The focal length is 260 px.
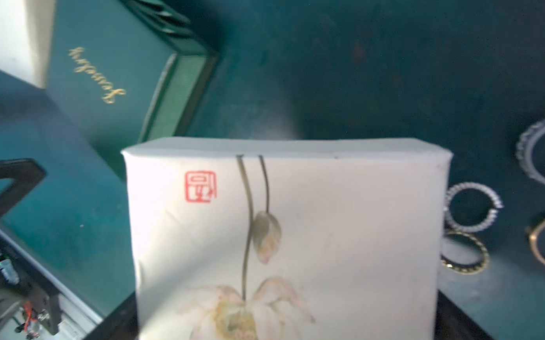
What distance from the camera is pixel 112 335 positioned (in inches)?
2.76

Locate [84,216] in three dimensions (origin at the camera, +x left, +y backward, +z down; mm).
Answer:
(175, -252, 39)

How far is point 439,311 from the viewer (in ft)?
0.27

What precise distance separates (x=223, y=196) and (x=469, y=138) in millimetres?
95

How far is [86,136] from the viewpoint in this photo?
15.5cm

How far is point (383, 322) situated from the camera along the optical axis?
7.3 centimetres

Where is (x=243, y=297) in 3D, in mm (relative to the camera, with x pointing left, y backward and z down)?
(8, -72, 31)

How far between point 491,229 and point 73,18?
21.5 cm

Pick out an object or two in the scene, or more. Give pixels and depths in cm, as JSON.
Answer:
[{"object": "mat", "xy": [391, 27], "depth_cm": 10.0}]

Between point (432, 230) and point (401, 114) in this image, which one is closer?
point (432, 230)

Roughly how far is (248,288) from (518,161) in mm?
104

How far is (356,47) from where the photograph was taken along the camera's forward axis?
108 mm

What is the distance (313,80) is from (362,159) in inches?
2.57

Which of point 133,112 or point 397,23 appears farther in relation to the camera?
point 133,112

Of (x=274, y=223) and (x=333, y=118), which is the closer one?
(x=274, y=223)

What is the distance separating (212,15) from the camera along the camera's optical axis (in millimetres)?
135

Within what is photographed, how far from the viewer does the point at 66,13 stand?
0.14 meters

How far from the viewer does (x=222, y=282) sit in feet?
0.23
